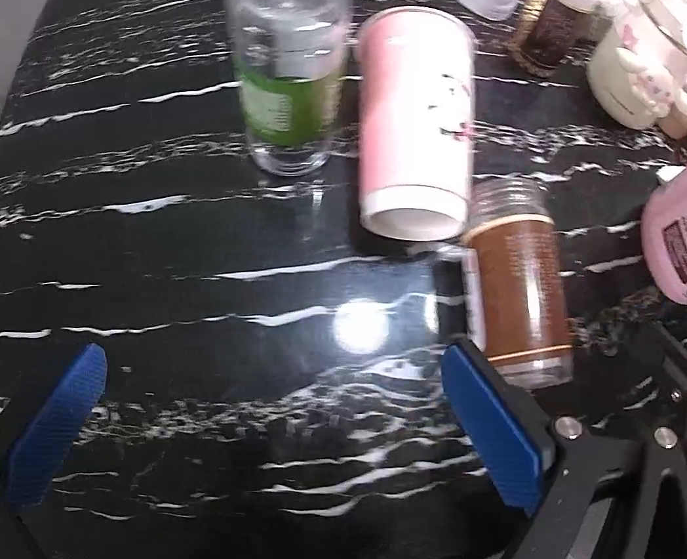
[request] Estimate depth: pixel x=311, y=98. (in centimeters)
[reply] Approx. 19.2 centimeters.
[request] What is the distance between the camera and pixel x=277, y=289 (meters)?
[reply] Approx. 0.244 meters.
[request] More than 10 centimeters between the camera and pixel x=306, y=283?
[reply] Yes.
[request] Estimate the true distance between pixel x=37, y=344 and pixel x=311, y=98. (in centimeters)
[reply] Approx. 23.5 centimeters.
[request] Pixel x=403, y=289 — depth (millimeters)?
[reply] Approx. 254 millimeters.
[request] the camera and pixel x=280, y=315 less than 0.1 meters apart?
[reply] No.
